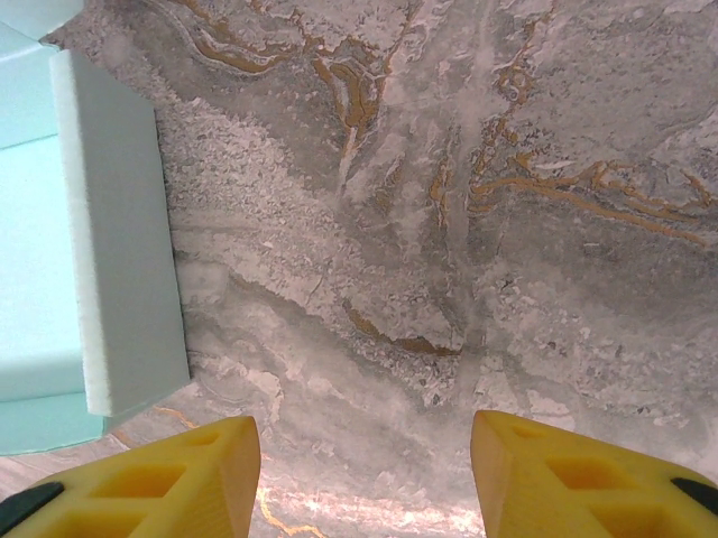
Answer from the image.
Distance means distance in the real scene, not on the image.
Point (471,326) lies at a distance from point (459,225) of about 0.032 metres.
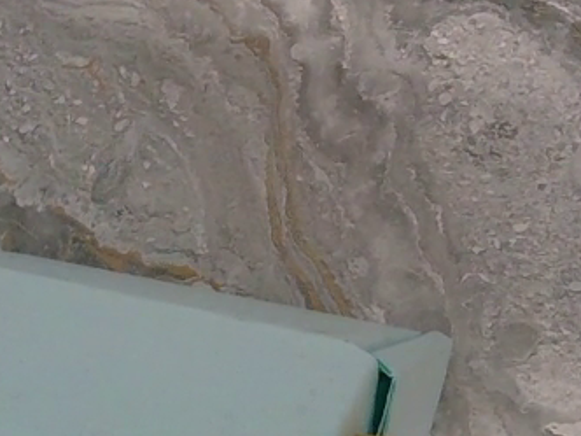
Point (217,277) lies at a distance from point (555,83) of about 0.119 metres.
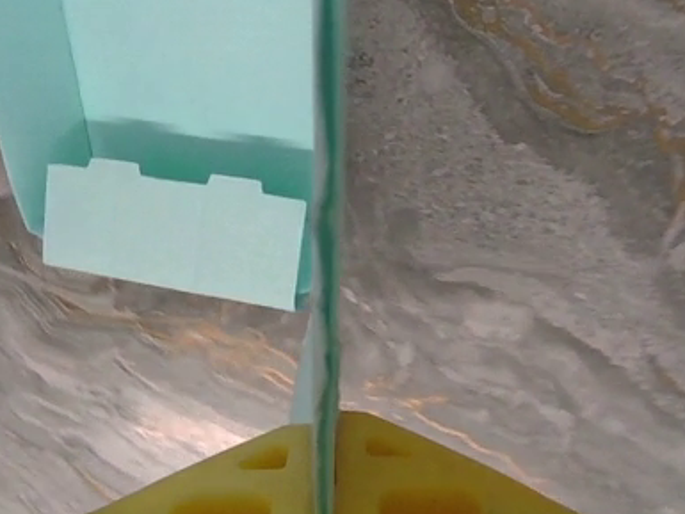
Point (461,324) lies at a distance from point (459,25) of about 0.110 metres.
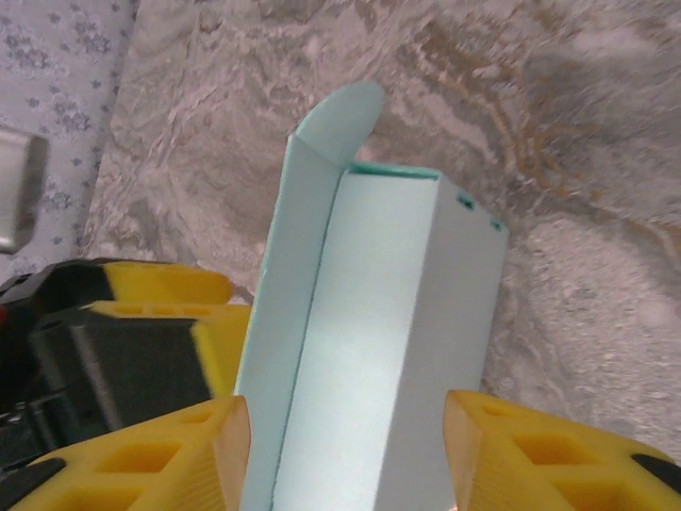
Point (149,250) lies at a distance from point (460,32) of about 0.367 metres.
